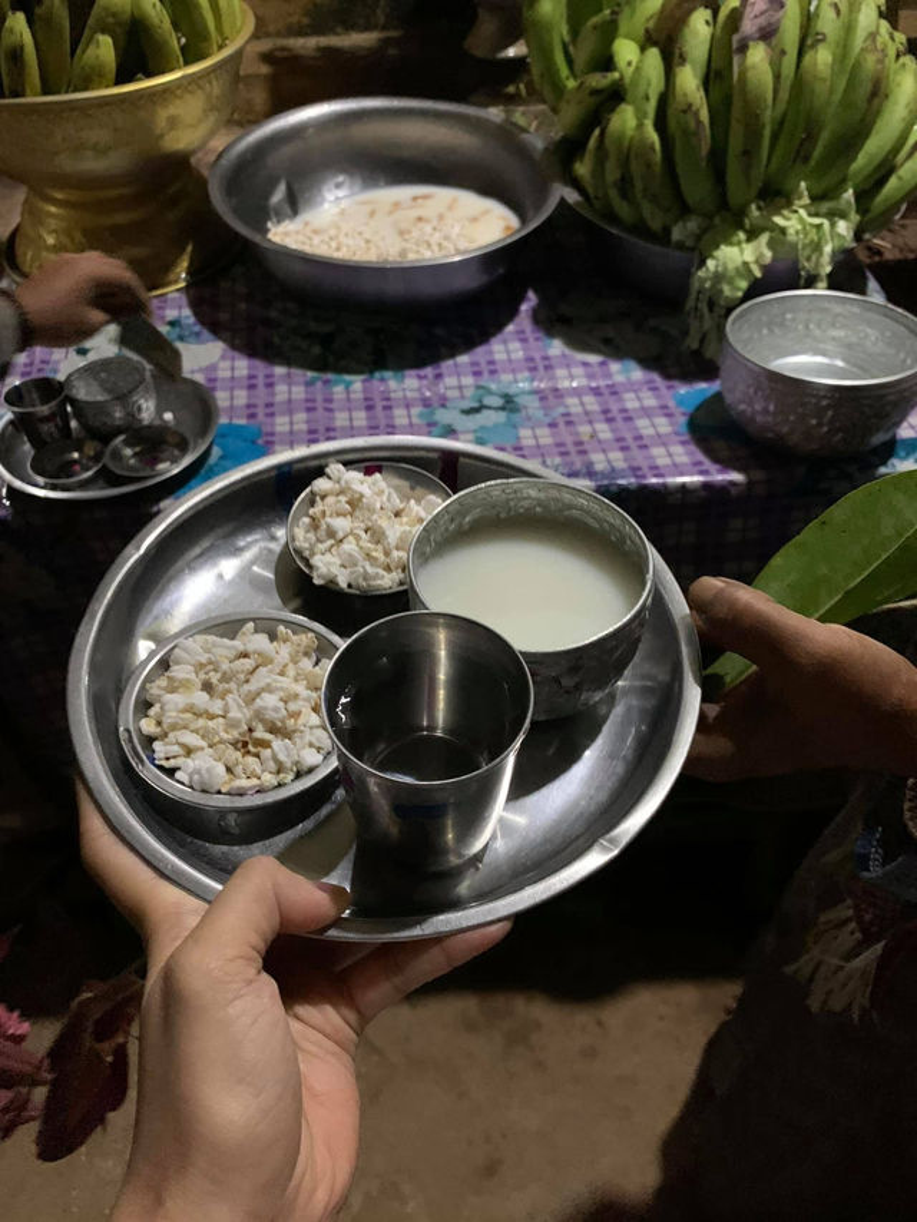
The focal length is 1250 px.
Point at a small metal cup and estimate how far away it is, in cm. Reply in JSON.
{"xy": [426, 732], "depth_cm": 47.8}
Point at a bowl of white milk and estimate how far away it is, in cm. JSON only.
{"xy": [542, 582], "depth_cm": 49.4}
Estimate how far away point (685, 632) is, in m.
0.494
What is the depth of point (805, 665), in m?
0.457
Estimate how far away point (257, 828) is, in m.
0.450
